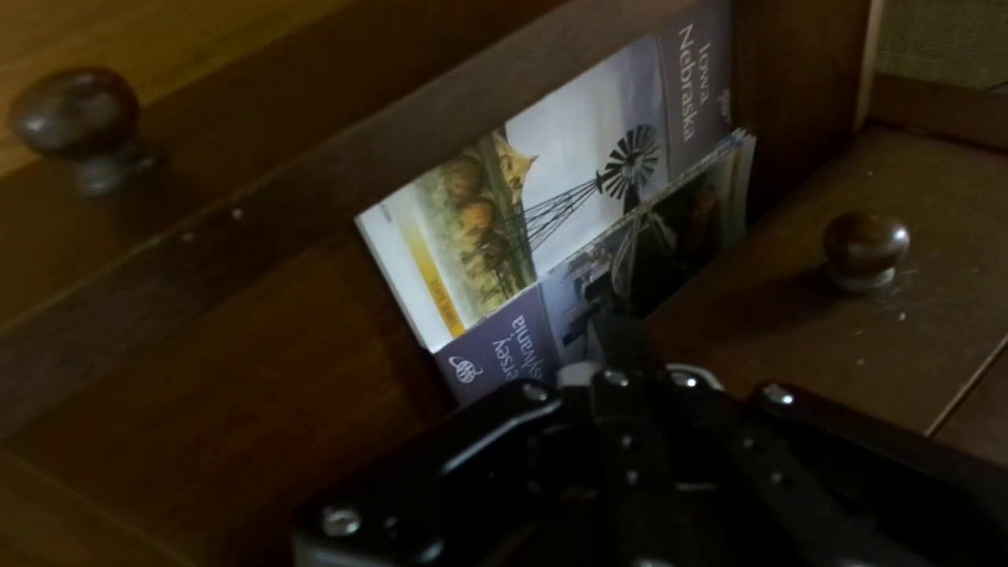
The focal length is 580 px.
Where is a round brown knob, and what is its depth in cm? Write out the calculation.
Position in the image: (866, 239)
Opposite edges: (867, 211), (867, 291)
Apparent size = 291 - 211 = 80 px
True size ≈ 3.0 cm
Distance from the camera = focal length · true size / apparent size = 580 · 3.0 / 80 = 21.8 cm
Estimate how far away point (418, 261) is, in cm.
23.3
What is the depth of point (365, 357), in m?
0.241
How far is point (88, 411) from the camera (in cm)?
18.7
